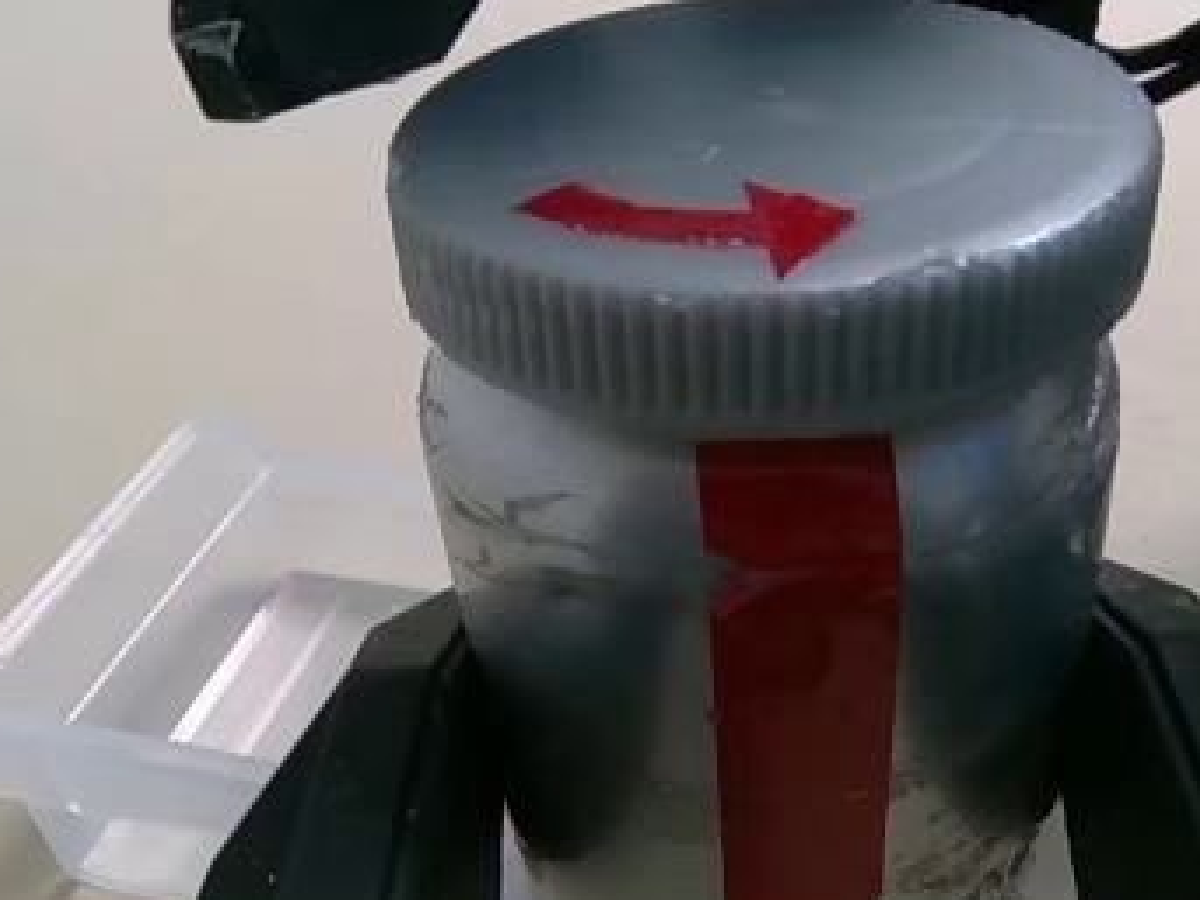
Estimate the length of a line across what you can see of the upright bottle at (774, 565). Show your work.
Real span ≈ 4.7 cm
Opposite edges: (440, 512), (1086, 616)
Span in the image = √((1086 − 440)² + (616 − 512)²) = 654 px
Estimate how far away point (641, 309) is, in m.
0.076
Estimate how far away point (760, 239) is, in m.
0.079
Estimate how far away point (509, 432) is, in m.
0.088
